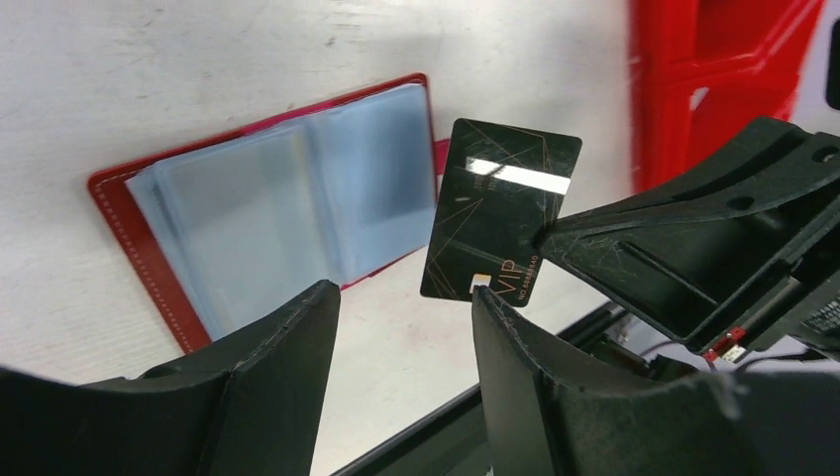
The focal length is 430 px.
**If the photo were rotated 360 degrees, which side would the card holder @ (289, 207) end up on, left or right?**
Left.

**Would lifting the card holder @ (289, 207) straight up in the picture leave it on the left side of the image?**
Yes.

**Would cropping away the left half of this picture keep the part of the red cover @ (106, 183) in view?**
No.

